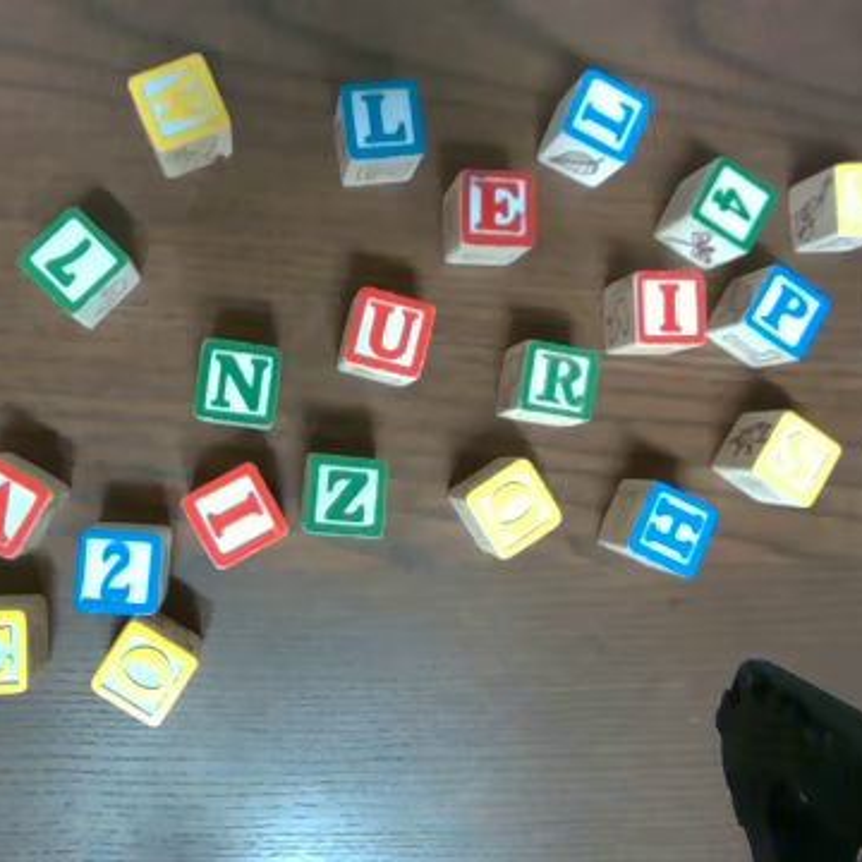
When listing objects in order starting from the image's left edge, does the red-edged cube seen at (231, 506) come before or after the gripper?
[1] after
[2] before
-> 2
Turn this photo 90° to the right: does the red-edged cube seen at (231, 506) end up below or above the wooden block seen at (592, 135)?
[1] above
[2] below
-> 1
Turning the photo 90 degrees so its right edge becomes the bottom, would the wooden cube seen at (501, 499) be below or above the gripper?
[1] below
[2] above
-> 1
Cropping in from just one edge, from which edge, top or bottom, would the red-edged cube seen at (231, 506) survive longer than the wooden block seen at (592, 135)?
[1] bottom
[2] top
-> 2
